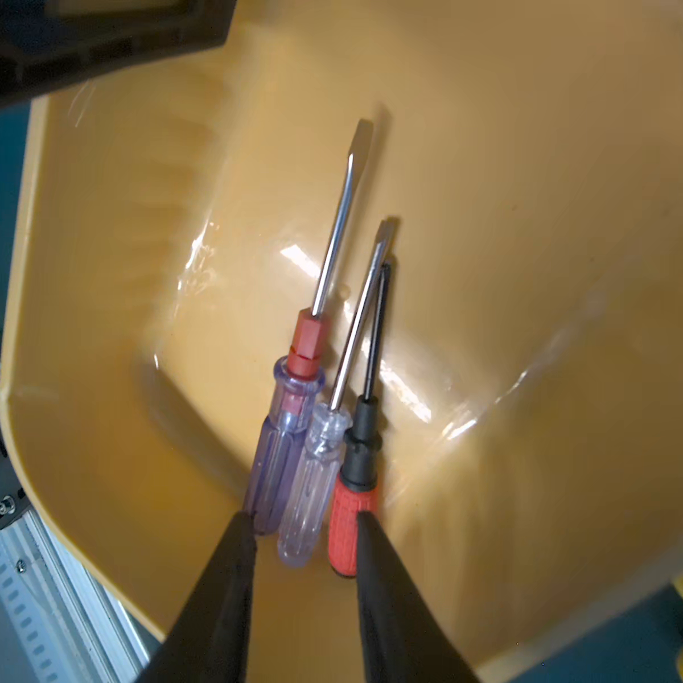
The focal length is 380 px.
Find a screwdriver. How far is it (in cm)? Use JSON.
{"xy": [297, 373], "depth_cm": 15.1}
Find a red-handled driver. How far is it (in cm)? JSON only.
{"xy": [354, 492], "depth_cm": 15.3}
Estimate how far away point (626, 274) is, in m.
0.112
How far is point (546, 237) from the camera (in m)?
0.121
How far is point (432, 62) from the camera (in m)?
0.120
